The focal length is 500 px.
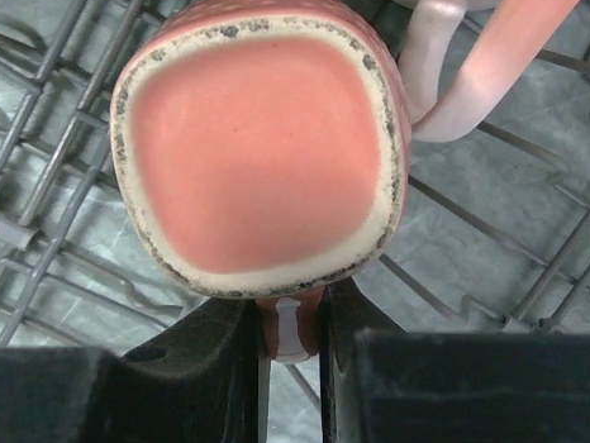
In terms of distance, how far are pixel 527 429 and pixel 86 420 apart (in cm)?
2.9

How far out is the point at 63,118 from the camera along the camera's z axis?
6.75 inches

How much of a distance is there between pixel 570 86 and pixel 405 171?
14.6 centimetres

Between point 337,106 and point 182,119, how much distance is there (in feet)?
0.075

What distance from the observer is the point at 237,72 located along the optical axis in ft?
0.235

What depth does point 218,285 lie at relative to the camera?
0.081 m

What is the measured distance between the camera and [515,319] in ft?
0.674

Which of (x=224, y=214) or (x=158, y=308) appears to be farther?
(x=158, y=308)

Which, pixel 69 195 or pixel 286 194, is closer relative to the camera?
pixel 286 194

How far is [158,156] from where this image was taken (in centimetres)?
7.5

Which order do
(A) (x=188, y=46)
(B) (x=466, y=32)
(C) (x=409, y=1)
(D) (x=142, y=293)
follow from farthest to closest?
1. (D) (x=142, y=293)
2. (B) (x=466, y=32)
3. (C) (x=409, y=1)
4. (A) (x=188, y=46)

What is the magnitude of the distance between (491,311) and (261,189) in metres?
0.162

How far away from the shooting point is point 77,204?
0.178m

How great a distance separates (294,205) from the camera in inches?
3.03

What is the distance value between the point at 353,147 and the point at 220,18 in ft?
0.086

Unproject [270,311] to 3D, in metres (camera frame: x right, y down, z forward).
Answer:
(-0.005, 0.019, 0.104)

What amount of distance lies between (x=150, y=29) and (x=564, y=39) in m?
0.149

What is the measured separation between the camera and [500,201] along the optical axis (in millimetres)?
195

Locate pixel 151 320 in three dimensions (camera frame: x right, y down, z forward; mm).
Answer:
(-55, 38, 196)

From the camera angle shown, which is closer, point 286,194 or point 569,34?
point 286,194

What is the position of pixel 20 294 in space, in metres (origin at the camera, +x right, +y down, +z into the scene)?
(-0.099, 0.026, 0.185)

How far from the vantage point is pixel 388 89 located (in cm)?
7.1

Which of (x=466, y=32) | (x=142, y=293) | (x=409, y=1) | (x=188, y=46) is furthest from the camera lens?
(x=142, y=293)
